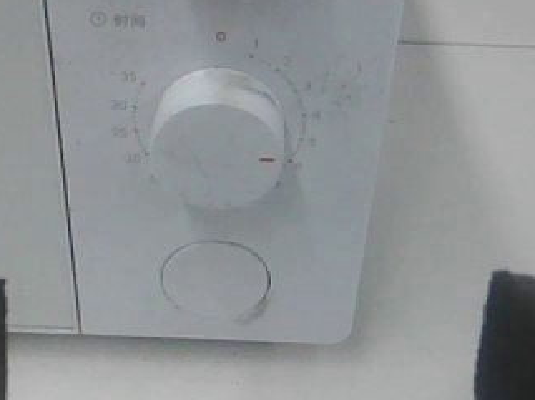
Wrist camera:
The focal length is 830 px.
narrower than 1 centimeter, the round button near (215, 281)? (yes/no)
No
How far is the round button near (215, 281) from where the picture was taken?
26.7 centimeters
